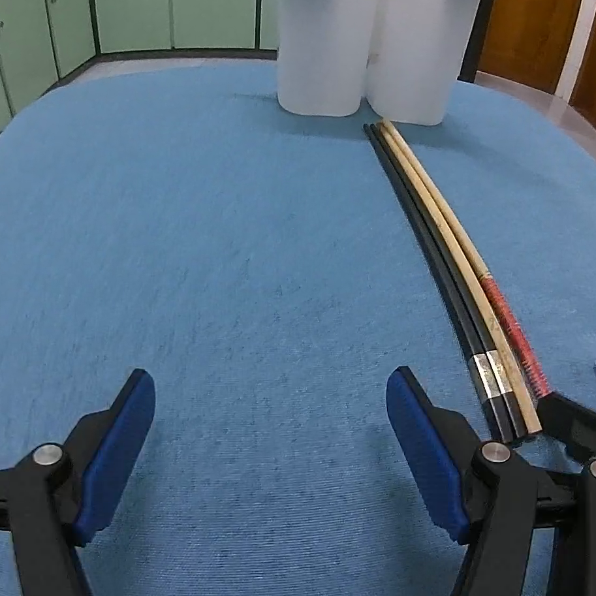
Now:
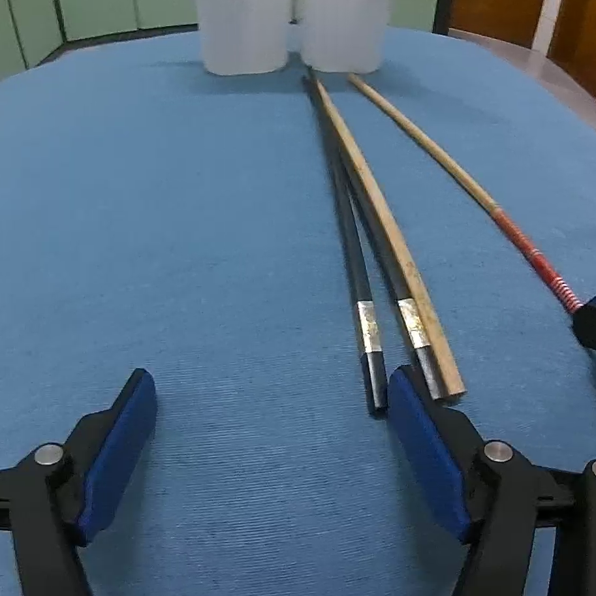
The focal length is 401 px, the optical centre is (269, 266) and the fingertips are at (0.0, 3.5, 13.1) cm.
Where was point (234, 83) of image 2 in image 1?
[303, 123]
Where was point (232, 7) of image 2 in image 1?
[317, 50]
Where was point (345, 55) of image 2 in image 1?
[412, 106]
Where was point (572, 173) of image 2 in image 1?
out of view
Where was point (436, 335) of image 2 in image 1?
[517, 385]
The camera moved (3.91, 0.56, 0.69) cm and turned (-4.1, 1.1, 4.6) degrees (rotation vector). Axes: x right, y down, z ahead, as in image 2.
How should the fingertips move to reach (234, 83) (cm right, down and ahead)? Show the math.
Match in image 1: (303, 123)
Lens distortion: too large to triangulate
Depth by eye ≈ 26.3 cm
Right of the camera ≈ -2.5 cm
Down from the camera ≈ -13.0 cm
From the fingertips = (right, down, depth) - fingertips = (-2.5, -13.0, 26.3) - (0.0, 3.5, 13.1) = (-2.5, -16.5, 13.2) cm
Between the fingers? no
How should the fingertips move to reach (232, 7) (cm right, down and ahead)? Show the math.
Match in image 1: (317, 50)
Lens distortion: too large to triangulate
Depth by eye ≈ 22.6 cm
Right of the camera ≈ -2.5 cm
Down from the camera ≈ -17.2 cm
From the fingertips = (right, down, depth) - fingertips = (-2.5, -17.2, 22.6) - (0.0, 3.5, 13.1) = (-2.5, -20.7, 9.5) cm
Between the fingers? no
